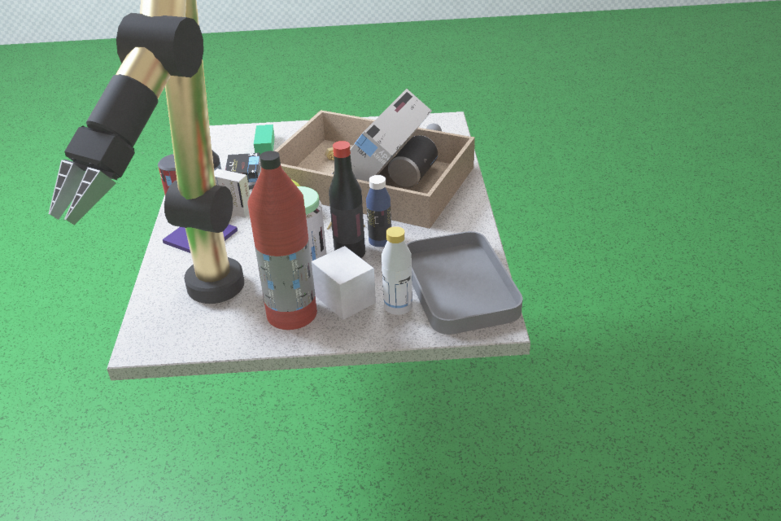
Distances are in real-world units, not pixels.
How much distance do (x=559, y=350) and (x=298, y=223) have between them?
50.95 inches

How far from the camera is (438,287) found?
4.644 feet

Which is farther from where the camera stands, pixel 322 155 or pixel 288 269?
pixel 322 155

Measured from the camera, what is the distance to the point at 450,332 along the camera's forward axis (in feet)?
4.320

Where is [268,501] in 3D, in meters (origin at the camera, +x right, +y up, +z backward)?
(-0.298, -0.585, -1.924)

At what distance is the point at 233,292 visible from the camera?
1409mm

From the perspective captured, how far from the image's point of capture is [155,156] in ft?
10.980

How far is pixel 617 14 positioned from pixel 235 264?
3.741m

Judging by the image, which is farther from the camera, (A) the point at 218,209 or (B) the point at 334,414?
(B) the point at 334,414

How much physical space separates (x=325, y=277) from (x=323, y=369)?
0.982m

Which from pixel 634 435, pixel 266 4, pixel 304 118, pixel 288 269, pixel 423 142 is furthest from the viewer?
pixel 266 4

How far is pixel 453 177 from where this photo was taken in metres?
1.639

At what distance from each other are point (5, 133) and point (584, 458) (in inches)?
115.33

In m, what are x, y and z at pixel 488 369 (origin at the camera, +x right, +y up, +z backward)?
(0.280, -0.311, -2.261)

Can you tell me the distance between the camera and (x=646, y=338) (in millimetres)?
2342

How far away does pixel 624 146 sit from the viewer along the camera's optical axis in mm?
3275

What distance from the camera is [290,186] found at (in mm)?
1213
